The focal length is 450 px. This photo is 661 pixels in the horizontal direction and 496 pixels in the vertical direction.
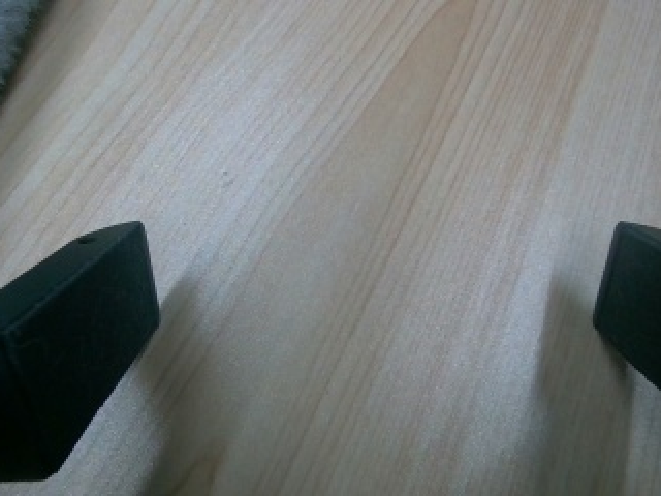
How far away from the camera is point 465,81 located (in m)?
0.120

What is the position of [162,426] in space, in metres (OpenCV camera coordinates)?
(-0.033, 0.035, 0.089)

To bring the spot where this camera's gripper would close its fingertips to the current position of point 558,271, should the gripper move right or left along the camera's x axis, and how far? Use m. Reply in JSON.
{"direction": "right", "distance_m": 0.038}

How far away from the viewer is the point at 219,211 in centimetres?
10.7

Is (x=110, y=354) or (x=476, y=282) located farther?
(x=476, y=282)

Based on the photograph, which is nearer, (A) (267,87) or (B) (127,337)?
(B) (127,337)

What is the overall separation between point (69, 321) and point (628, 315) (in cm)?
8.9

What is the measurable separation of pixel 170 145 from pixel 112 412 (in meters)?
0.063

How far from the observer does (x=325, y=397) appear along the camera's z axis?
90 mm

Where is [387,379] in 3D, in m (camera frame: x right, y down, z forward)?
(0.012, 0.027, 0.091)

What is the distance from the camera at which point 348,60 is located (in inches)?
4.86

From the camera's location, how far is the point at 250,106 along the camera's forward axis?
11.8 cm

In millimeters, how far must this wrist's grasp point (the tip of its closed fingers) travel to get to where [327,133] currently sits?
34

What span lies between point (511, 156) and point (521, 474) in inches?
2.83

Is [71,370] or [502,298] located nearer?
[71,370]

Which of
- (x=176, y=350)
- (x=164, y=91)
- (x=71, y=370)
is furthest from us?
(x=164, y=91)

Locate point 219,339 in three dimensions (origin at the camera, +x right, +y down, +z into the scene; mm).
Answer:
(-23, 19, 95)

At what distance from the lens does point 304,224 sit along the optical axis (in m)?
0.105

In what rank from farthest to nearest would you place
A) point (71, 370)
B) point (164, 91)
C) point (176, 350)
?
1. point (164, 91)
2. point (176, 350)
3. point (71, 370)

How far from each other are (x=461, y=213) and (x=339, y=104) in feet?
0.141

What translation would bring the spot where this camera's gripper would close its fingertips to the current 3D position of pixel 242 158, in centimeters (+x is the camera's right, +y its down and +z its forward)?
(-3.5, -2.4, 0.1)

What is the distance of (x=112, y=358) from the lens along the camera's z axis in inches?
2.80

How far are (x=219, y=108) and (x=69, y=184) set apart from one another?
0.041 meters

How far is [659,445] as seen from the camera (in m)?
0.086

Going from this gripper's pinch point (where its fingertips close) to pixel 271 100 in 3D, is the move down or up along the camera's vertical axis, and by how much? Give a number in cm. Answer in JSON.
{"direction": "up", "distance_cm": 4.1}

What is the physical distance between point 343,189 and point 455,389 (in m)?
0.051

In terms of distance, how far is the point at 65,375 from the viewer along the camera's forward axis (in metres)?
0.060
